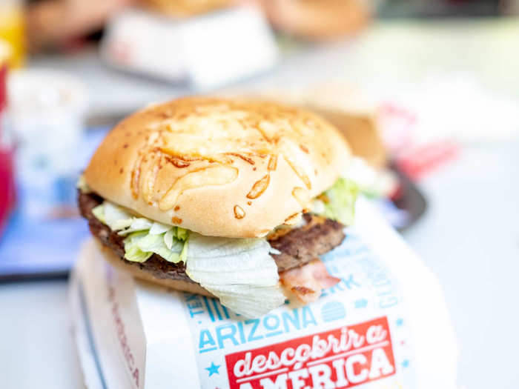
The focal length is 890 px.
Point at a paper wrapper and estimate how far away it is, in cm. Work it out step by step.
Location: (281, 341)
Endpoints: (76, 335), (447, 320)
Size in pixels = √((447 - 76)² + (335 - 320)²) = 371 px
Real size ≈ 15.4 cm
Depth = focal length · real size / size in pixels = 890 · 15.4 / 371 = 36.9 cm
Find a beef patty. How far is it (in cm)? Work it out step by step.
Location: (280, 241)
Endpoints: (91, 232), (338, 243)
Size in pixels = √((338 - 91)² + (243 - 232)²) = 247 px
Real size ≈ 10.5 cm
Depth = focal length · real size / size in pixels = 890 · 10.5 / 247 = 37.8 cm
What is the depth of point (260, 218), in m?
0.35
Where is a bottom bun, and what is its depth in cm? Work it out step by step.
Location: (147, 275)
Endpoints: (96, 242), (213, 296)
Size in pixels = √((213 - 96)² + (296 - 242)²) = 129 px
Real size ≈ 5.4 cm
Depth = focal length · real size / size in pixels = 890 · 5.4 / 129 = 37.3 cm
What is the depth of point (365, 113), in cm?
54.3
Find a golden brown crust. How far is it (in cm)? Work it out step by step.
Location: (218, 164)
Endpoints: (87, 168), (347, 159)
Size in pixels = √((347 - 87)² + (168 - 159)²) = 260 px
Real size ≈ 10.9 cm
Depth = focal length · real size / size in pixels = 890 · 10.9 / 260 = 37.3 cm
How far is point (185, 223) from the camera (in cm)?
35.7
